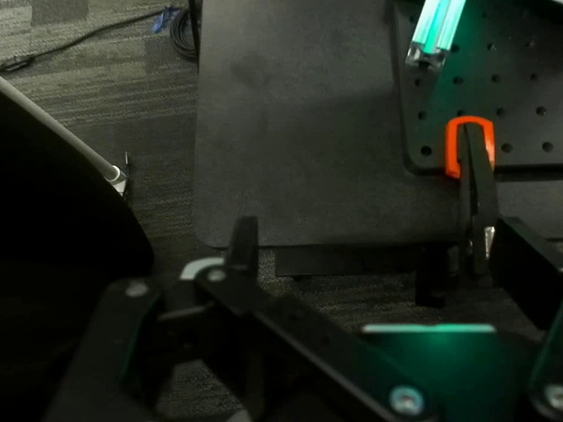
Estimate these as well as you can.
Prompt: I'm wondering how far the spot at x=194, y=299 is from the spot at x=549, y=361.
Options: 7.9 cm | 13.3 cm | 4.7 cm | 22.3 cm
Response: 7.9 cm

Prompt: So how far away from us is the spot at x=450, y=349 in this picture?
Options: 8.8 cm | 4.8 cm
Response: 8.8 cm

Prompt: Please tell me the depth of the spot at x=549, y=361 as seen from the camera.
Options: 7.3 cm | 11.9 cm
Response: 7.3 cm

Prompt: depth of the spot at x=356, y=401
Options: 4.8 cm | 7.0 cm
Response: 7.0 cm

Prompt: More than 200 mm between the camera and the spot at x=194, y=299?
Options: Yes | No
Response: No

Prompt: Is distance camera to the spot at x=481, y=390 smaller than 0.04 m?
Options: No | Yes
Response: No

